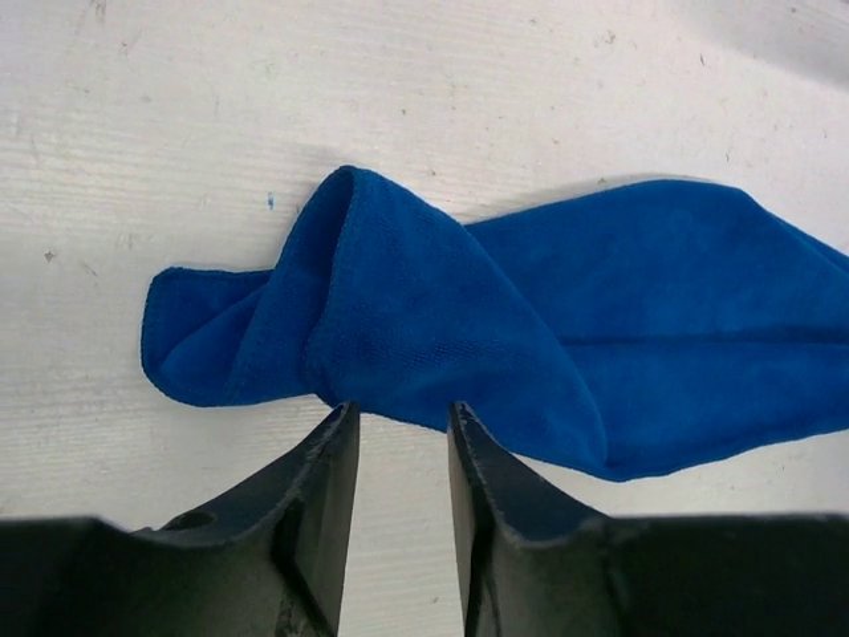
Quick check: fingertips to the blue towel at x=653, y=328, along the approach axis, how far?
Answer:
9.7 cm
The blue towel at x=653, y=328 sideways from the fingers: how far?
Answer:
12.5 cm right
